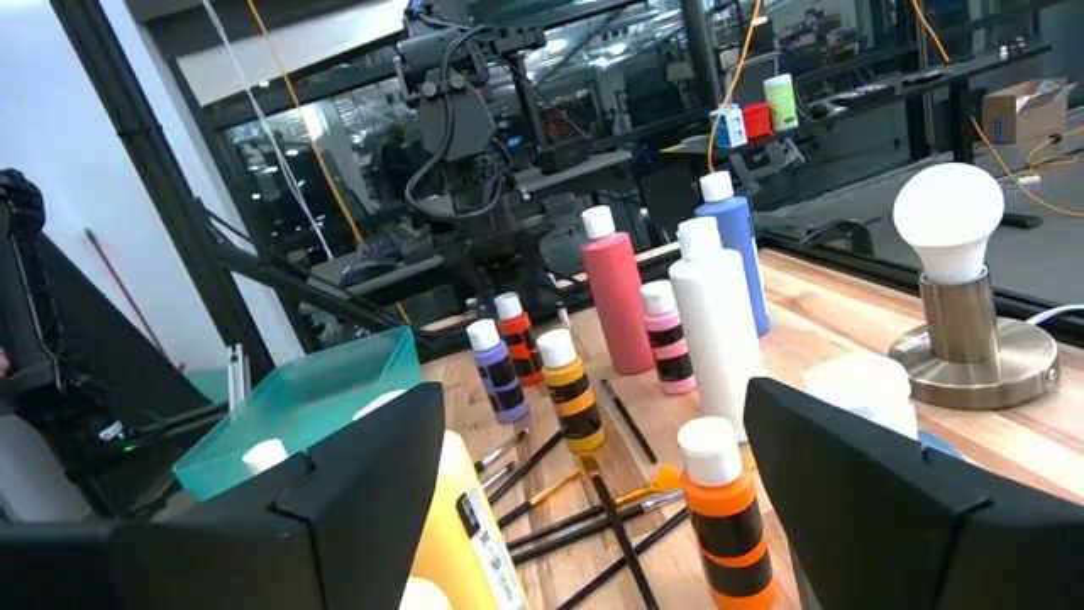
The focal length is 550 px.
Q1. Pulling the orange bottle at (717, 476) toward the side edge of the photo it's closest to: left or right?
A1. Right.

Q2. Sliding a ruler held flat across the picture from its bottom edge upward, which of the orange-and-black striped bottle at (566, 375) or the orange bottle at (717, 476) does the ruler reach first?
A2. The orange bottle.

